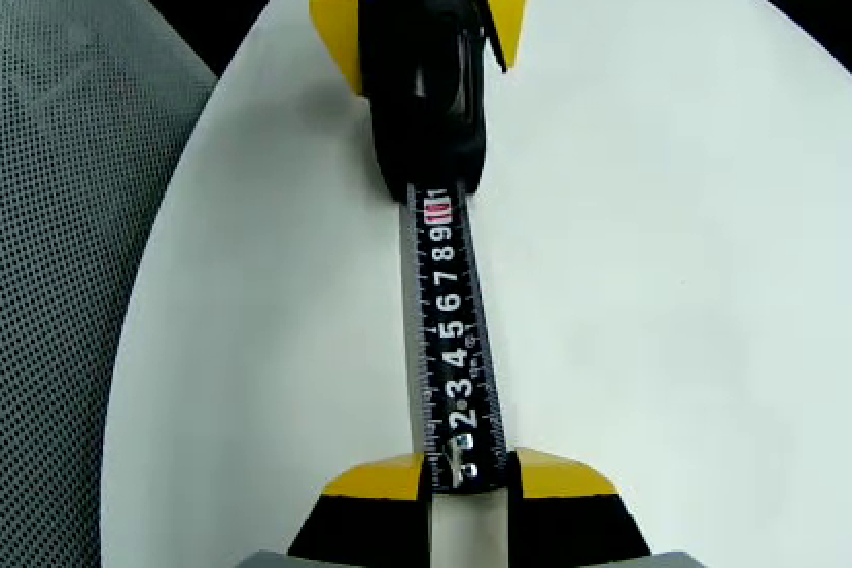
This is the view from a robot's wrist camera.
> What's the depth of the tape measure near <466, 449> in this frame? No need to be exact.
12 centimetres
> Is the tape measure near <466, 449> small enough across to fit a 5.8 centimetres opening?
yes
